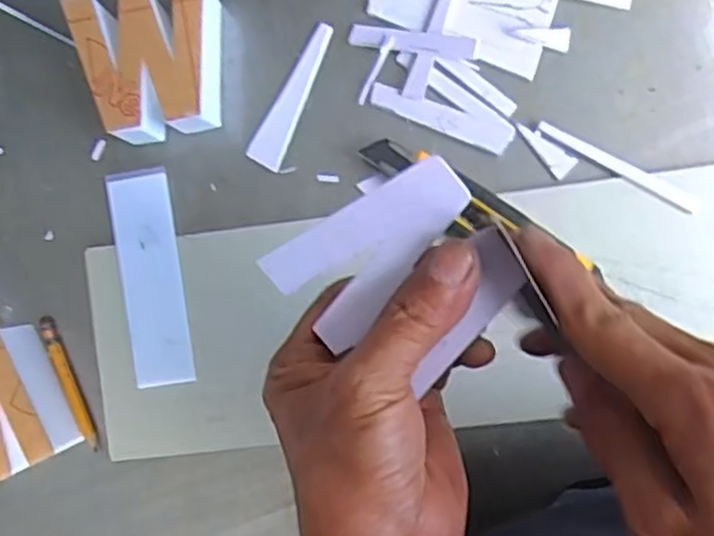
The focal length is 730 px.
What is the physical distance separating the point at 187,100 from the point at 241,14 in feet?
0.27

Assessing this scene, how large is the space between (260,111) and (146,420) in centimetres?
21.0

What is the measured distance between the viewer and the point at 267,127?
0.46 m

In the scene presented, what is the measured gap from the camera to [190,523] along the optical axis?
1.547 ft

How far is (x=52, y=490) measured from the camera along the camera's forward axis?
1.557ft

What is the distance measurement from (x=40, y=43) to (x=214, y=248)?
17.6cm

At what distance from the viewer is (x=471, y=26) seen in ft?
1.45

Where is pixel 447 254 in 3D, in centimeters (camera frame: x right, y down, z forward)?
(3.3, -0.5, 26.3)

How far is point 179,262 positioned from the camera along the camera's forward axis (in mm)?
462

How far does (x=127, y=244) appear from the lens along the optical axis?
463mm

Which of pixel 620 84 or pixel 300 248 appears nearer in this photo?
pixel 300 248

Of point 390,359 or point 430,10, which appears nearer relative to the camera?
point 390,359

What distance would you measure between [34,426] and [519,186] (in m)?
0.33

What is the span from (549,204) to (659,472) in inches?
9.27

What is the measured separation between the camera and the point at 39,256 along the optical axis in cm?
47.5

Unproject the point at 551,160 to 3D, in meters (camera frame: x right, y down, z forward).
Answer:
(0.118, -0.065, 0.440)

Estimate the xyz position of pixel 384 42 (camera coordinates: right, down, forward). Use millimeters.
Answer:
(17, -139, 446)

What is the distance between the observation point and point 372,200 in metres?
0.28

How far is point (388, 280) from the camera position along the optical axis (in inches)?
10.90

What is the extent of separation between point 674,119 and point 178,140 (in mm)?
304

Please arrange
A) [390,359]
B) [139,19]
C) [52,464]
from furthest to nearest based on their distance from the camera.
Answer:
[52,464]
[139,19]
[390,359]

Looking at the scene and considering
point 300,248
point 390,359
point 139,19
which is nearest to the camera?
point 390,359

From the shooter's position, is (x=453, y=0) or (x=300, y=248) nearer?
(x=300, y=248)
